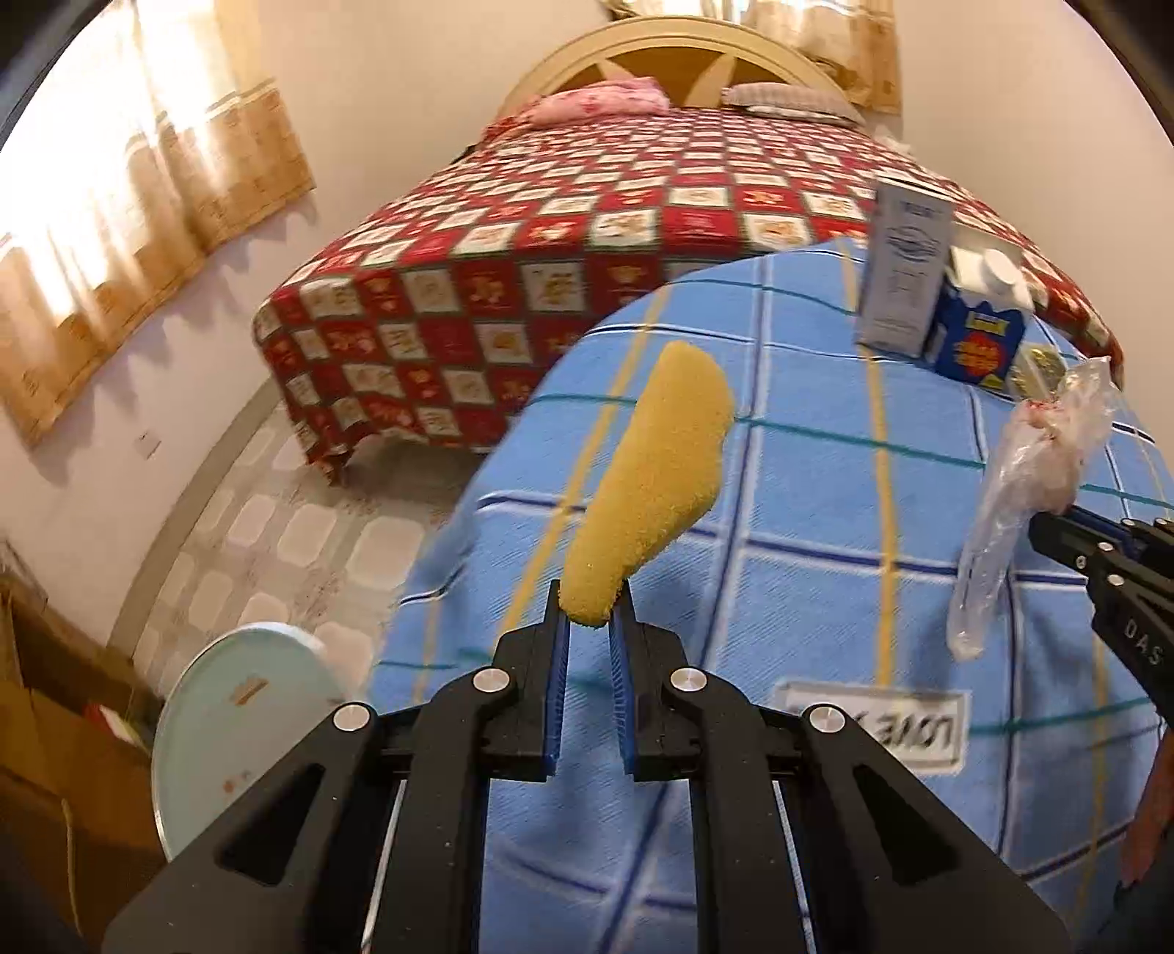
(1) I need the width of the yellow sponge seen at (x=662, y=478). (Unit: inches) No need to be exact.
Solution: 1 in
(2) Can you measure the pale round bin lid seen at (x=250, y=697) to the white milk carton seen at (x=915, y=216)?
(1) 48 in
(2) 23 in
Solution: 2
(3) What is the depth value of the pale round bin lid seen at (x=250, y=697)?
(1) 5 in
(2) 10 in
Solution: 2
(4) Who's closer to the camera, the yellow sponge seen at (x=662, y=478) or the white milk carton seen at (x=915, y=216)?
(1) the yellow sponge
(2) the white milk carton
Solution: 1
